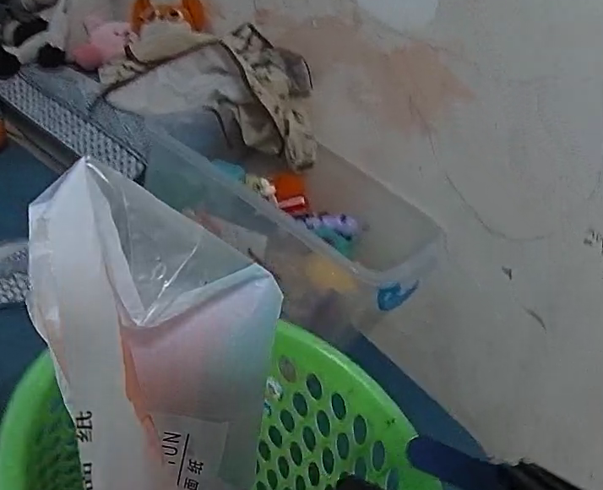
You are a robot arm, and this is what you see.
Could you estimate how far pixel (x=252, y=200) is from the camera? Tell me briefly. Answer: Maybe 659 millimetres.
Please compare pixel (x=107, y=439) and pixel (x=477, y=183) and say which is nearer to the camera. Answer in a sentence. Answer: That would be pixel (x=107, y=439).
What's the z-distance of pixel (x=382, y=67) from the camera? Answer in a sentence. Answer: It's 864 millimetres away.
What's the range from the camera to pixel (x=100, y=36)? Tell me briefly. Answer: 1004 millimetres or so.
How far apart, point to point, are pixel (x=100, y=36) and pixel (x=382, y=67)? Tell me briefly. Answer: approx 584 millimetres
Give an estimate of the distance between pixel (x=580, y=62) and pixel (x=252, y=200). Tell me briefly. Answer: Roughly 557 millimetres.
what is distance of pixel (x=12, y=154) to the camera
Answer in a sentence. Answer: Pixel (x=12, y=154) sits about 1029 millimetres away.
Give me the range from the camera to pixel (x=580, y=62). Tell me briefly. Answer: About 692 millimetres.
